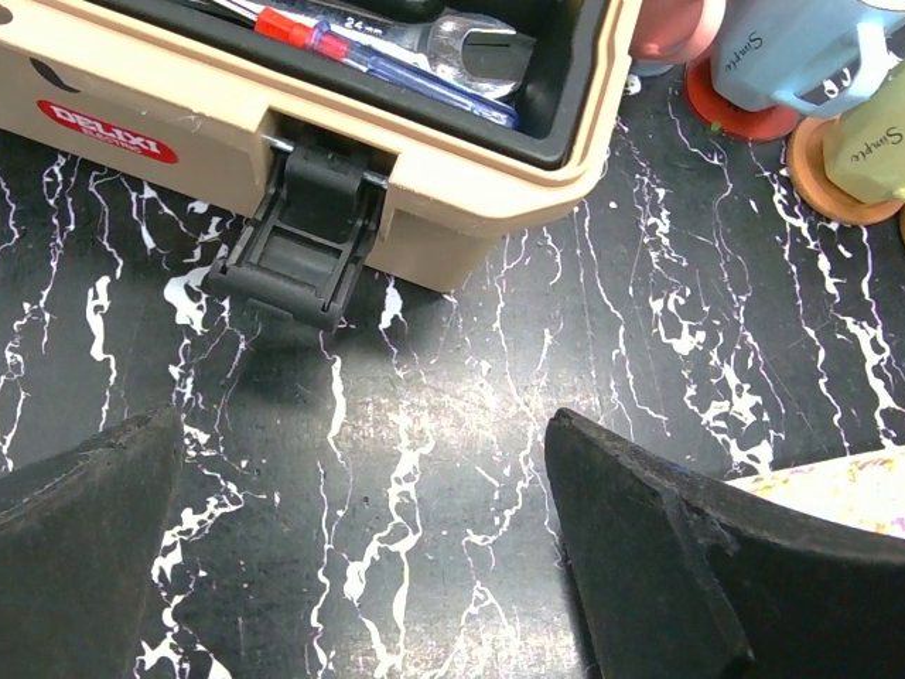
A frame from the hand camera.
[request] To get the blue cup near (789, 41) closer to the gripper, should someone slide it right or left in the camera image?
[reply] left
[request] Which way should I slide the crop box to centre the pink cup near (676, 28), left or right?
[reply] right
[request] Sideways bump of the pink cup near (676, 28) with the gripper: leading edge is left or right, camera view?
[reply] right
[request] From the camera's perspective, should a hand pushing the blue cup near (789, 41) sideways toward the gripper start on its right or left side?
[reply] right
